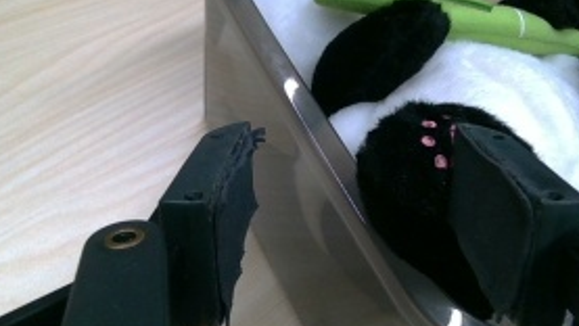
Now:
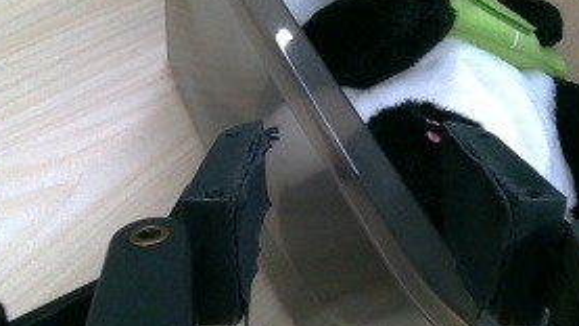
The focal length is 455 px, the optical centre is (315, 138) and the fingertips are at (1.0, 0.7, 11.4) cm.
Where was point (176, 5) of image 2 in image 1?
[217, 68]
